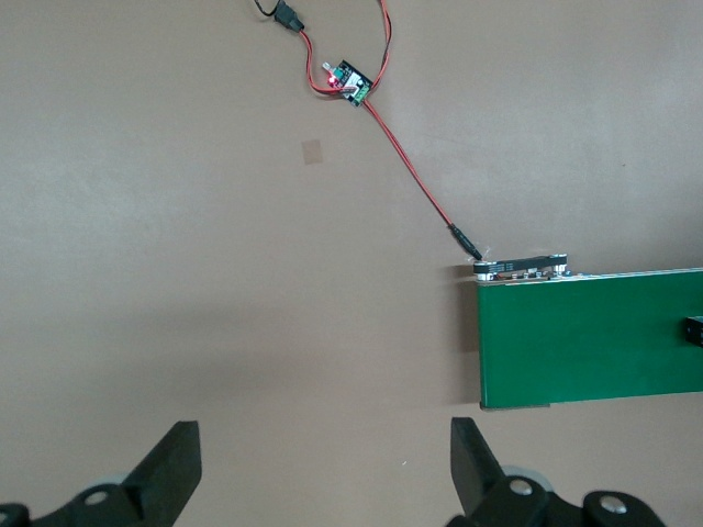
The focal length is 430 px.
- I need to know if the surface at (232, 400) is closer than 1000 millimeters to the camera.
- Yes.
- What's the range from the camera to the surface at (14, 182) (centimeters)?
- About 54.3 centimeters.
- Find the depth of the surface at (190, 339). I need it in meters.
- About 0.567 meters.
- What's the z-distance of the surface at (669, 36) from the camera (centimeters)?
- About 53.3 centimeters.
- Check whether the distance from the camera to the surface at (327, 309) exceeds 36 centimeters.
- Yes.
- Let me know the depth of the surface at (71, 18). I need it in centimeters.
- About 52.4 centimeters.
